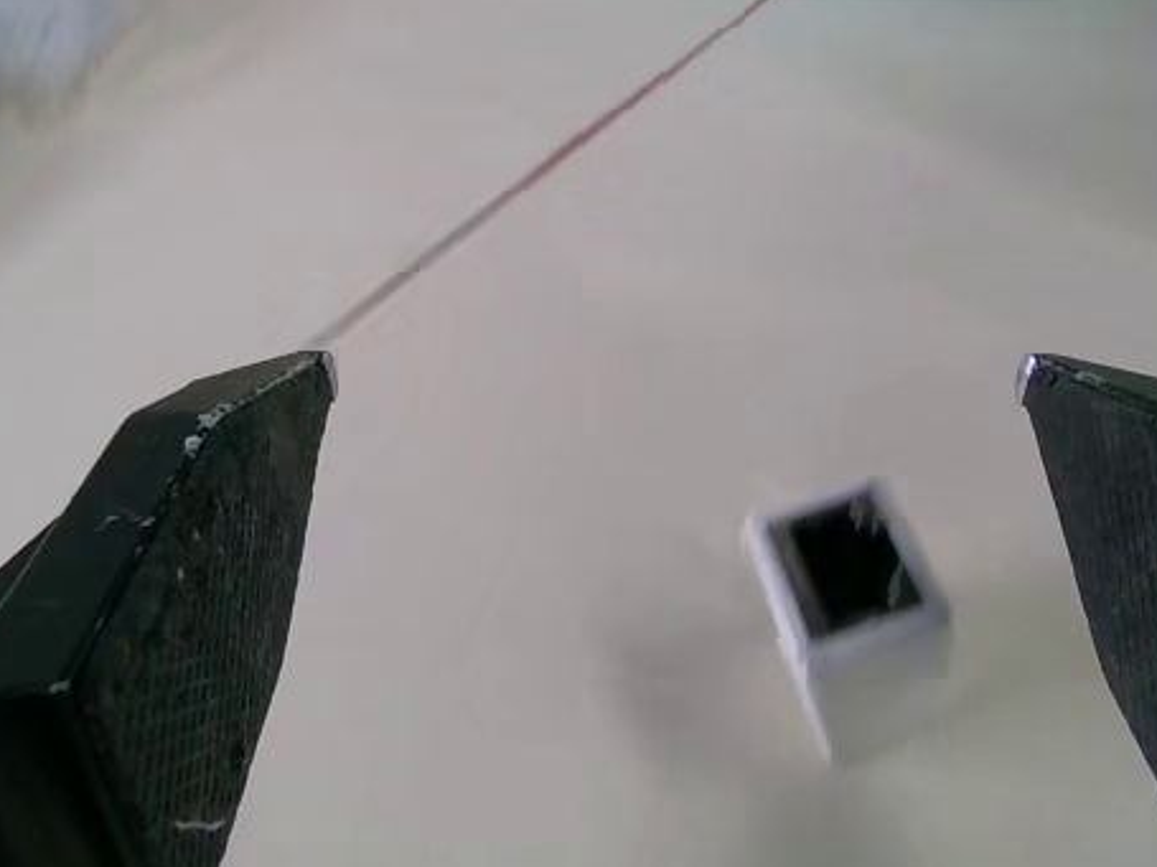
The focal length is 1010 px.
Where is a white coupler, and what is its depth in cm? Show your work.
Location: (855, 619)
Edge pixels: (823, 501), (896, 725)
Apparent span = √((896 − 823)² + (725 − 501)²) = 236 px
Real span ≈ 2.9 cm
Distance = focal length × real span ÷ apparent span = 1010 × 2.9 ÷ 236 = 12.4 cm
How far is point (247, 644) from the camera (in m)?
0.077
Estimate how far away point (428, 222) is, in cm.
22.5
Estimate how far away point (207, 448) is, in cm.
7.2
